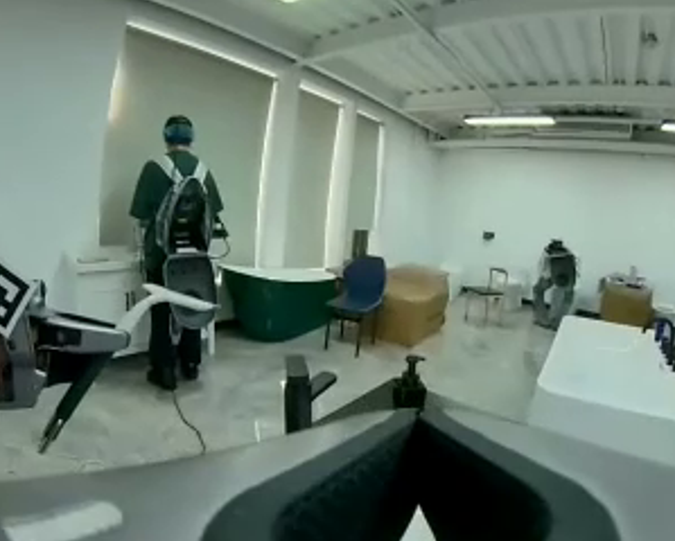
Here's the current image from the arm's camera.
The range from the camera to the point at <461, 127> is 210.6 in.
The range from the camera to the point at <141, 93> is 110.1 in.
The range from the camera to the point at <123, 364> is 108.0 in.
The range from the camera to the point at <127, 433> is 76.2 in.
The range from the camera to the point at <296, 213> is 177.6 in.
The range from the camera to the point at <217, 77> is 129.2 in.
